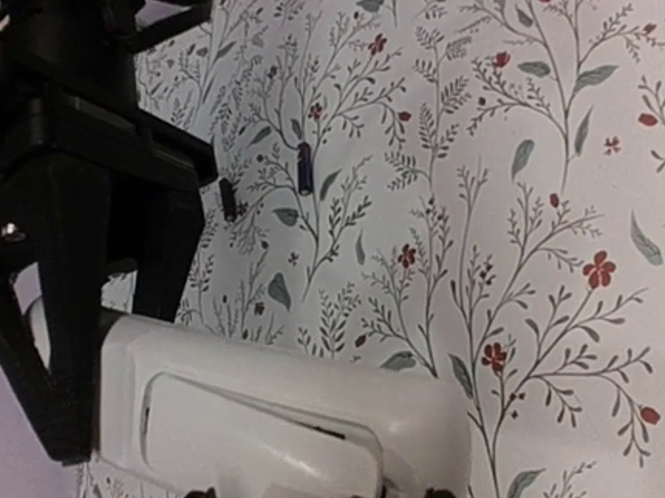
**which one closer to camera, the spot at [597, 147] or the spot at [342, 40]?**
the spot at [597, 147]

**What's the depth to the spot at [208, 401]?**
about 114 millimetres

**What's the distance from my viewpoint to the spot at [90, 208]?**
about 124 millimetres

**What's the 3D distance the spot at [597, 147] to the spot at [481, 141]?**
about 76 millimetres

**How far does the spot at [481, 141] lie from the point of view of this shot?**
about 316 millimetres

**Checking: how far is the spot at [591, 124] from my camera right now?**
about 269 millimetres

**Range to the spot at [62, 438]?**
about 124 millimetres

